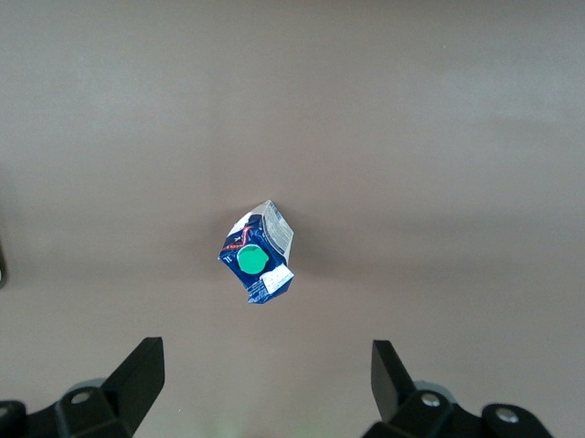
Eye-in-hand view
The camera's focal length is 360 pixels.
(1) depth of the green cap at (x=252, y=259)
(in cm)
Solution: 39.8cm
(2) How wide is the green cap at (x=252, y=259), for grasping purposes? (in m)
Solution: 0.033m
